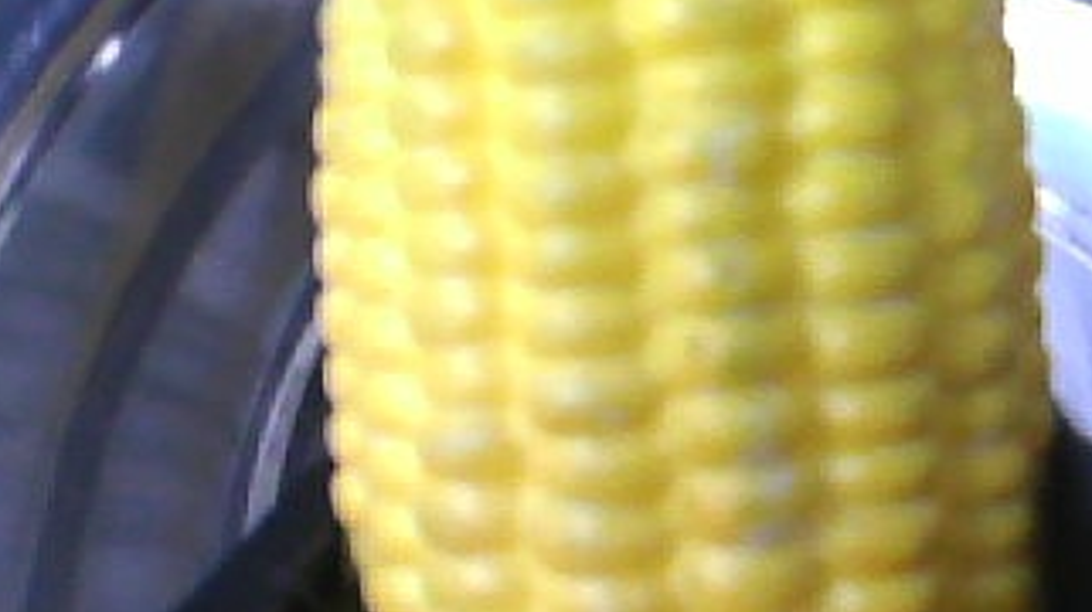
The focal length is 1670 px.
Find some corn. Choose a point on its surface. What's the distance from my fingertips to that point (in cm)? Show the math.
Where the fingertips would meet: at (716, 576), depth ≈ 11.7 cm
Corn: at (678, 249), depth ≈ 8.7 cm
Forward = object depth − fingertip depth = 8.7 − 11.7 = -3.0 cm
Right of the fingertips ≈ -0.3 cm
Down from the fingertips ≈ -2.5 cm
Straight-line distance = √(forward² + right² + down²) = √((-3.0)² + (-0.3)² + (-2.5)²) = 3.9 cm
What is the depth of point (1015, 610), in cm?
9.0
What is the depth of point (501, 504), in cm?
8.6
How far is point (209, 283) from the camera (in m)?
0.250
